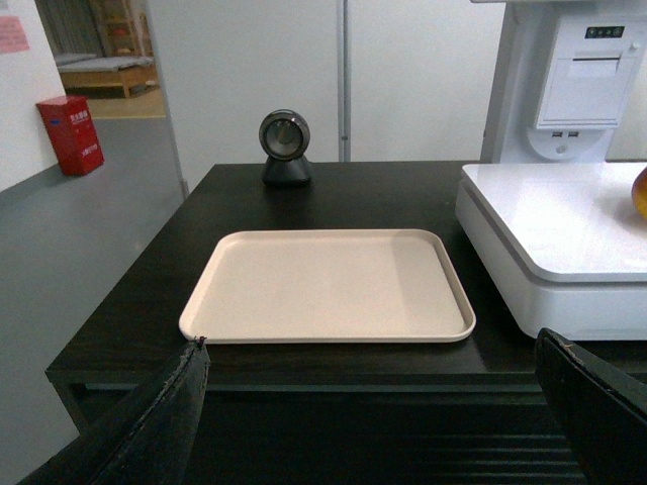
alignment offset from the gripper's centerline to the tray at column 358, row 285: Right by 2.4 centimeters, then down by 20.8 centimeters.
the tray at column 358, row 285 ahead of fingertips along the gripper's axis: 31.6 centimeters.
